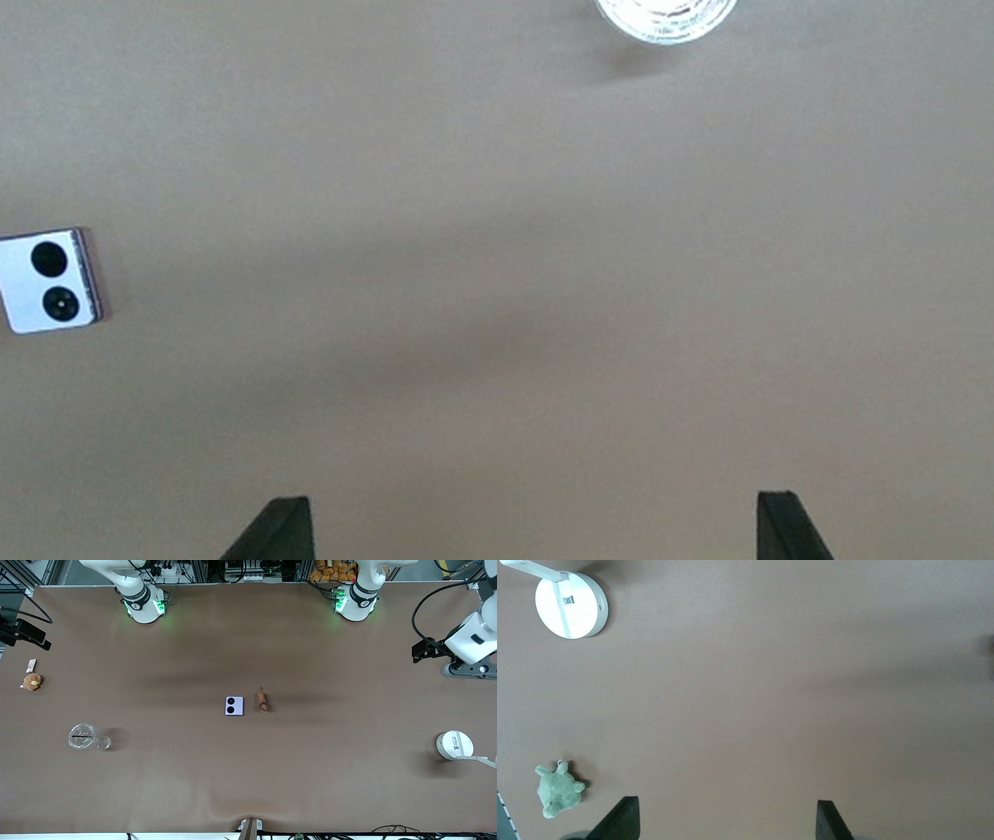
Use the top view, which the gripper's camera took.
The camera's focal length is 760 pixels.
Depth to the phone at pixel (44, 282), please.
Options: 65 cm | 127 cm | 249 cm
Answer: 65 cm
Width of the phone at pixel (44, 282) greater than 15 cm?
Options: No | Yes
Answer: No
